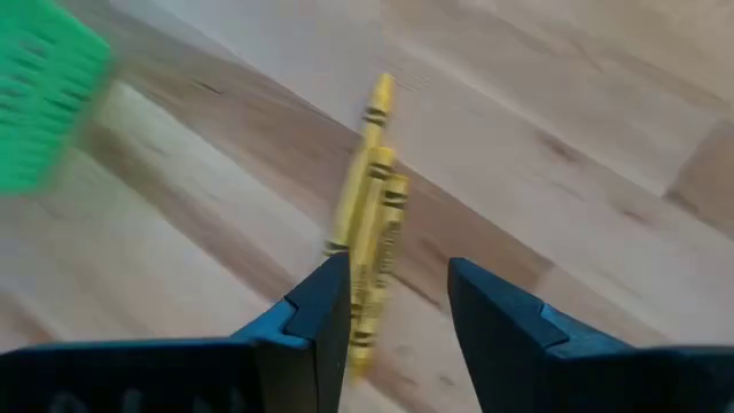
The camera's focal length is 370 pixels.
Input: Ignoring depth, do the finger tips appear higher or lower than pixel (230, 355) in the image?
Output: The finger tips are higher in the image.
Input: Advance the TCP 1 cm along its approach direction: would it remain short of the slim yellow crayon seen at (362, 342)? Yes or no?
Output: Yes
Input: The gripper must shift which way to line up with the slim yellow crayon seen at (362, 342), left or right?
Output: The answer is left.
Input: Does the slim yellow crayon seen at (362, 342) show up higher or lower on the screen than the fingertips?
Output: In the picture, the slim yellow crayon seen at (362, 342) appears lower than the fingertips.
